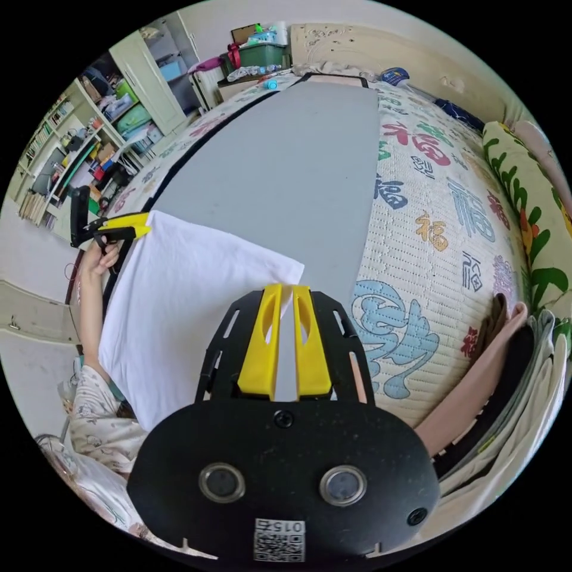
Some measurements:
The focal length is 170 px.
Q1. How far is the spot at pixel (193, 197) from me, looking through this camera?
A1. 15.4 inches.

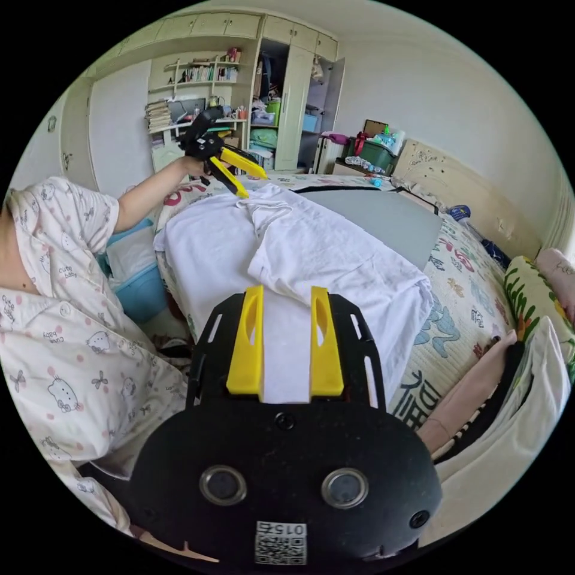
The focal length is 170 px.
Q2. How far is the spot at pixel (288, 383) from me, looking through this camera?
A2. 9.0 inches.

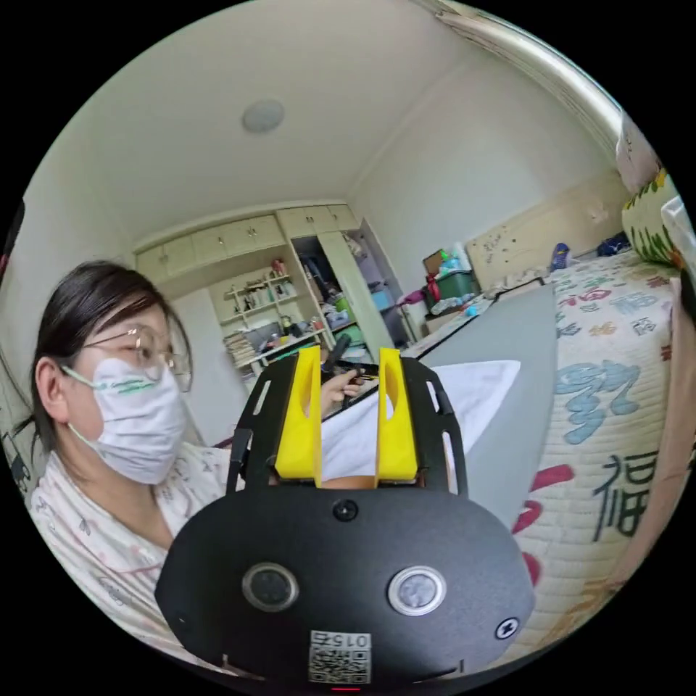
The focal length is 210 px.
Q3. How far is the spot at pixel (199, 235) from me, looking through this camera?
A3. 110.2 inches.

